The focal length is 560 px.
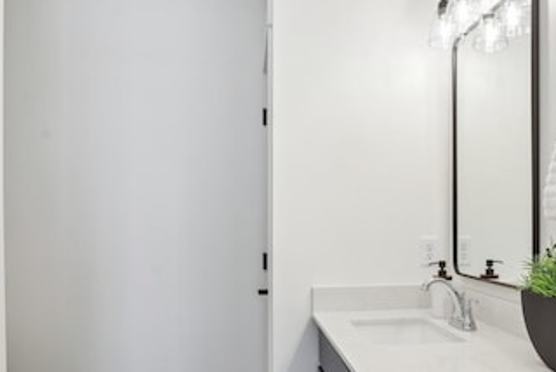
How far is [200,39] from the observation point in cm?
325

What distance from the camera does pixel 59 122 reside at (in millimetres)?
3184

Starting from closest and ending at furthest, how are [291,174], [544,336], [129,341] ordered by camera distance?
[544,336], [291,174], [129,341]

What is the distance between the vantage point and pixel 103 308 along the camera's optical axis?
3.14 m

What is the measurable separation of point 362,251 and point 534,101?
3.07ft

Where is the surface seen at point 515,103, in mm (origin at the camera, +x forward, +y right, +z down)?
(1779, 791, -278)

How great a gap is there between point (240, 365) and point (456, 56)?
6.62 feet

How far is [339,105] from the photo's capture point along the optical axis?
7.58 feet

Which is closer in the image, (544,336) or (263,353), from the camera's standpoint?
(544,336)

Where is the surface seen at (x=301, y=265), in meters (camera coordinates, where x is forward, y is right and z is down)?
(2.25, 0.10, 0.32)

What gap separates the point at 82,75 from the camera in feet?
10.5

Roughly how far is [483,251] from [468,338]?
38 cm

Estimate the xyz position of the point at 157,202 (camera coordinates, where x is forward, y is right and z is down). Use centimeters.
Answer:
(319, -63, 10)

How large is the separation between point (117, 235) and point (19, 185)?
0.54m

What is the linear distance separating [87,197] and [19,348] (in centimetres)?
85

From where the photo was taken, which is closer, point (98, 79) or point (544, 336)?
point (544, 336)

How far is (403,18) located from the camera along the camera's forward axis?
2363mm

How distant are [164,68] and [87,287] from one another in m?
1.24

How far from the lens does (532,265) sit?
1.40 metres

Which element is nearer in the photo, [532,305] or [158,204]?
[532,305]

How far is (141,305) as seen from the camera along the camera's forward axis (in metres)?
3.15

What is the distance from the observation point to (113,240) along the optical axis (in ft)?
10.4

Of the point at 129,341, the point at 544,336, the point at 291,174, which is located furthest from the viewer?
the point at 129,341
